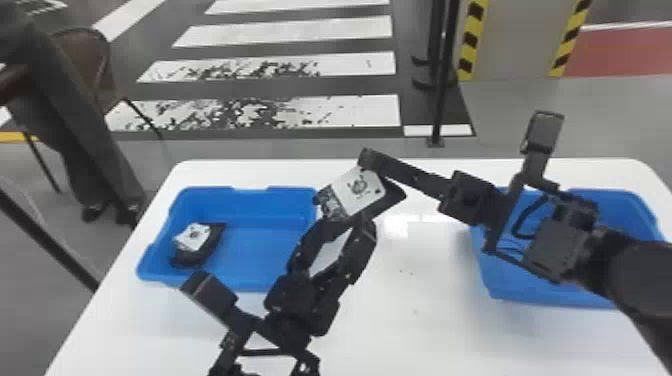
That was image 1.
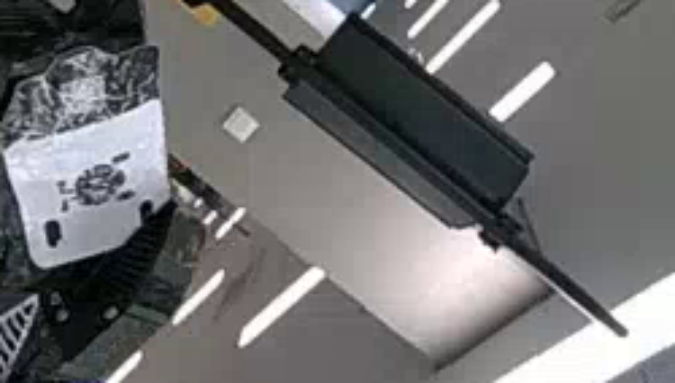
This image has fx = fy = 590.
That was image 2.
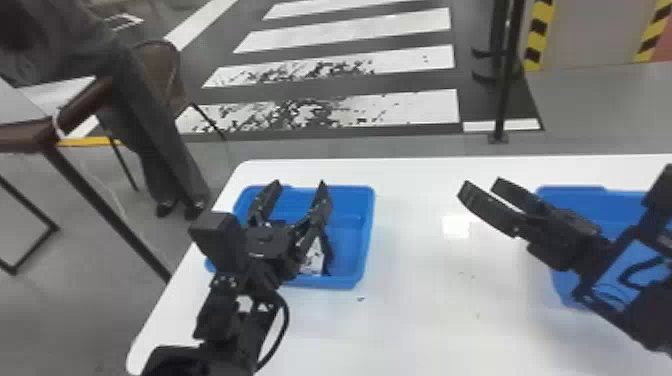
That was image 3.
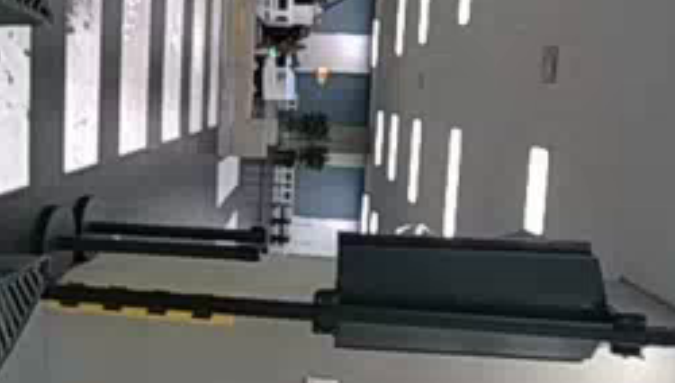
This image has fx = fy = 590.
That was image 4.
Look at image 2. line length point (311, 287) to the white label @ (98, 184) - 4.90 meters
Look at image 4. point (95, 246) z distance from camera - 2.33 meters
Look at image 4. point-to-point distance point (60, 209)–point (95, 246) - 0.22 meters
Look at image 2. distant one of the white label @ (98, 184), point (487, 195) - Point (487, 195)
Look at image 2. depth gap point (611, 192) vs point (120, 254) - 2.69 meters
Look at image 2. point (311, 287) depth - 5.04 meters
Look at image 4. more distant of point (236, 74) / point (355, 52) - Point (355, 52)
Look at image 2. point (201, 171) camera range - 2.61 meters
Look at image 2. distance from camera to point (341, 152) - 2.55 meters
